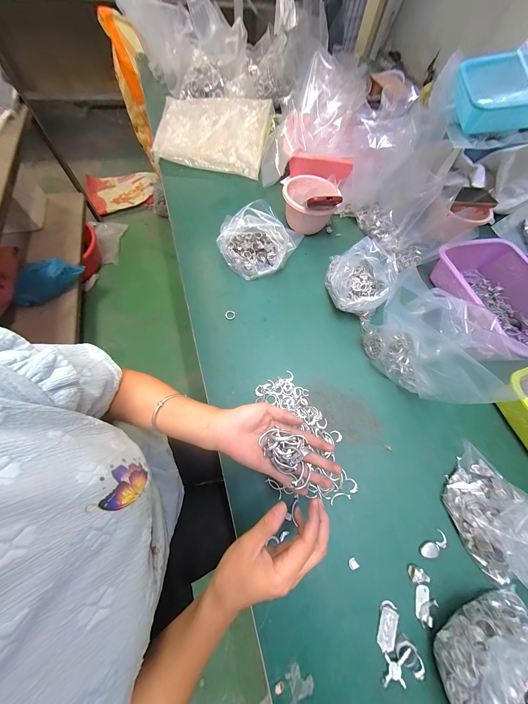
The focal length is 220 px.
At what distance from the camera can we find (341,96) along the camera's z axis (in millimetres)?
606

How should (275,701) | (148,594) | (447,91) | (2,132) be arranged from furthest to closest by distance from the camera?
1. (2,132)
2. (447,91)
3. (275,701)
4. (148,594)

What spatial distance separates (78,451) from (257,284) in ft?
1.470

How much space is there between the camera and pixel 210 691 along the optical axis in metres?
0.737

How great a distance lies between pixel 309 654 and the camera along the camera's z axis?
28.4 centimetres

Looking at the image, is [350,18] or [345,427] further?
[350,18]

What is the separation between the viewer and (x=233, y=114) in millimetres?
685

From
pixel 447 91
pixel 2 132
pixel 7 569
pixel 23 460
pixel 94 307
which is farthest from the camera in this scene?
pixel 94 307

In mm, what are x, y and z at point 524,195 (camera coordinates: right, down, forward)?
(781, -470, 668)

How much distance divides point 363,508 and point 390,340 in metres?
0.305

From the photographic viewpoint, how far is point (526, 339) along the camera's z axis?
52.2 cm

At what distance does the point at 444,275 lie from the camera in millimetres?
557

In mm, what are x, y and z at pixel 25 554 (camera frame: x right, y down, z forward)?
(-154, 132, 144)

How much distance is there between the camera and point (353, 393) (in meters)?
0.445

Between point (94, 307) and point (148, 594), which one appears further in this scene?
point (94, 307)

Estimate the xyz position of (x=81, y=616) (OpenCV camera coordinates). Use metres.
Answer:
(-0.132, 0.192, 0.161)

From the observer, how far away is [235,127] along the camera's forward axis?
2.225ft

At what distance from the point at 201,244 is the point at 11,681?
680 millimetres

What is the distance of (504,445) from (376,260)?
432mm

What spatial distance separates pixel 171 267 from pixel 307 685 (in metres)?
1.650

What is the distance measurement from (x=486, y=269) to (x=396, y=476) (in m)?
0.637

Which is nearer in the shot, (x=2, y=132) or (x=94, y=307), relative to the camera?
(x=2, y=132)

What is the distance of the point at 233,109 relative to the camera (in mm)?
682
